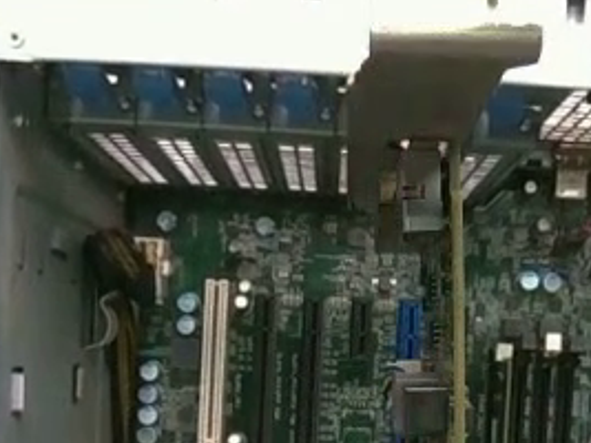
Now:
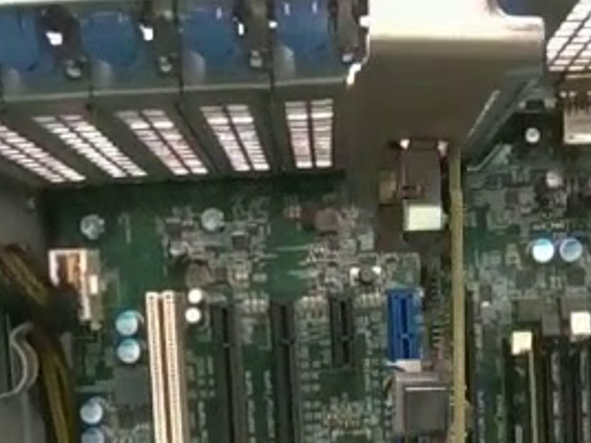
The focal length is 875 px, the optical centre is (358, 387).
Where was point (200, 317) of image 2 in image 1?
[246, 304]
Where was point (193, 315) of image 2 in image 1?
[241, 302]
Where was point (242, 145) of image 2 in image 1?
[300, 172]
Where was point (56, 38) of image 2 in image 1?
[181, 83]
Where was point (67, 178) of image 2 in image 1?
[153, 180]
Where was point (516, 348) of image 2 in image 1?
[499, 357]
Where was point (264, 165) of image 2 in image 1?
[313, 188]
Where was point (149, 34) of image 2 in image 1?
[250, 86]
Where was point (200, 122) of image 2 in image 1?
[274, 154]
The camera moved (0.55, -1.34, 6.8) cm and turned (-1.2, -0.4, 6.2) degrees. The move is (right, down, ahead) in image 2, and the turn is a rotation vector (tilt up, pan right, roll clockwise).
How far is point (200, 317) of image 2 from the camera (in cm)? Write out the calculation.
Same point in image 1: (246, 304)
Lens distortion: small
With the camera's turn undone = (246, 304) rotated by (1.2, 0.4, -6.2) degrees = (243, 298)
Shift in x = 243 − 200 = 43 px
Pixels from centre = 243 − 358 = -115 px
Depth = (focal length × move right − pixels from centre × move ahead) / shift = (875 × 0.55 − (-115) × 6.8) / 43 = (481.25 − (-782)) / 43 = 1263.25 / 43 = 29.4 cm
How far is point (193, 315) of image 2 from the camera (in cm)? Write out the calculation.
Same point in image 1: (241, 302)
Lens distortion: small
With the camera's turn undone = (241, 302) rotated by (1.2, 0.4, -6.2) degrees = (237, 296)
Shift in x = 237 − 193 = 44 px
Pixels from centre = 237 − 358 = -121 px
Depth = (focal length × move right − pixels from centre × move ahead) / shift = (875 × 0.55 − (-121) × 6.8) / 44 = (481.25 − (-822.8)) / 44 = 1304.05 / 44 = 29.6 cm
